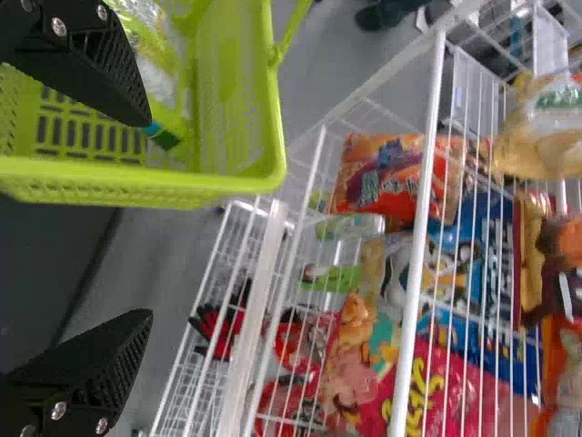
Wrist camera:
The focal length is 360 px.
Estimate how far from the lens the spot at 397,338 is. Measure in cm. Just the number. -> 47.2
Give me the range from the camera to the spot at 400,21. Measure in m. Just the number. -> 1.873
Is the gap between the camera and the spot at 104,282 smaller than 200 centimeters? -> yes
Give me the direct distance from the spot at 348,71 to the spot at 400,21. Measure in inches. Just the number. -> 16.9
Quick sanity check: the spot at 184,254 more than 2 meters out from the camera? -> no
